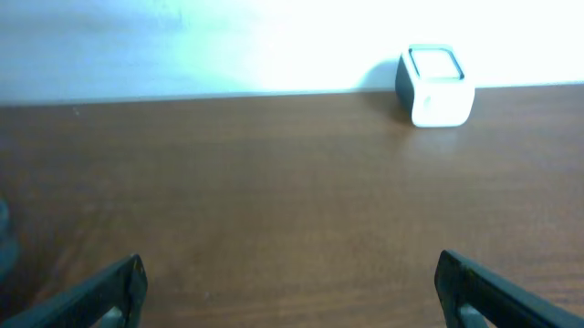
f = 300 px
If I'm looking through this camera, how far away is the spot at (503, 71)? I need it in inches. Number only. 22.2
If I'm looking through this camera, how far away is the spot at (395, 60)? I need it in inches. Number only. 21.1
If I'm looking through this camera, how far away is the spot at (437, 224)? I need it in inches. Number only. 12.1
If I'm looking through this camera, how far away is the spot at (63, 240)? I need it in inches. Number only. 11.7
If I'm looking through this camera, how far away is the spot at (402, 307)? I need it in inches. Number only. 9.5
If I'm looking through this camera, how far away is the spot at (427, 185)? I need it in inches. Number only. 14.0
